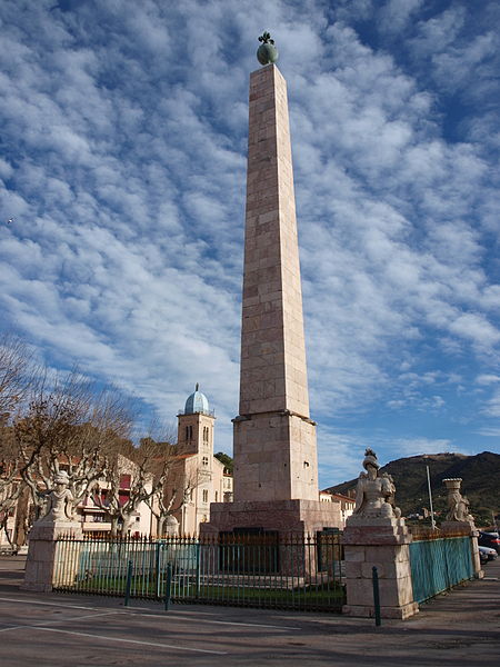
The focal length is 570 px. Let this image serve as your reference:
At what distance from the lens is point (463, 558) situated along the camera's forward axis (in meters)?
19.0

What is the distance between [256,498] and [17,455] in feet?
69.9

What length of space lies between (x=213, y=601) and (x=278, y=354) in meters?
7.53

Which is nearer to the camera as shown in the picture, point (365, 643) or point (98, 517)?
point (365, 643)

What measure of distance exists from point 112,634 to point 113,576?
6166mm

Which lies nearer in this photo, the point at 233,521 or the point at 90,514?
the point at 233,521

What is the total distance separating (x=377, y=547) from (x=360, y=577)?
671 mm

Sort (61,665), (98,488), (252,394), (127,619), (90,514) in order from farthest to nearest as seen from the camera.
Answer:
(90,514) → (98,488) → (252,394) → (127,619) → (61,665)

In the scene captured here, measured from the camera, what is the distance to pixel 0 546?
162 feet

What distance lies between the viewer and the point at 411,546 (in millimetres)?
12055

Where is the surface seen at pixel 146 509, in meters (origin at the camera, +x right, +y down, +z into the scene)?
(-12.52, 21.23, 68.31)

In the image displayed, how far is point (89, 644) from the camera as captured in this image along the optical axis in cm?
863

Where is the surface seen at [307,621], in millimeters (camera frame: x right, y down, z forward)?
(1072, 5402, 10617)

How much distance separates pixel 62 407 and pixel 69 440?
1.89m

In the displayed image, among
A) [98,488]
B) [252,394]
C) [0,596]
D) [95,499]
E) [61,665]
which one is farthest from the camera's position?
[98,488]

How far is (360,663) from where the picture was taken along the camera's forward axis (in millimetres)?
7332

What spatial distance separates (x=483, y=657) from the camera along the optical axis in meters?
7.66

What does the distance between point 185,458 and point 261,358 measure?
4595 cm

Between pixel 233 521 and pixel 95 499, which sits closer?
pixel 233 521

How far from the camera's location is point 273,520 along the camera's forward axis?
15.4 m

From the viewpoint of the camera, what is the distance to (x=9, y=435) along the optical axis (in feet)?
98.9

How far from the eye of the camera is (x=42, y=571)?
1570 centimetres

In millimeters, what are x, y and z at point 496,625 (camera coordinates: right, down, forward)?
(4438, 5260, 10219)
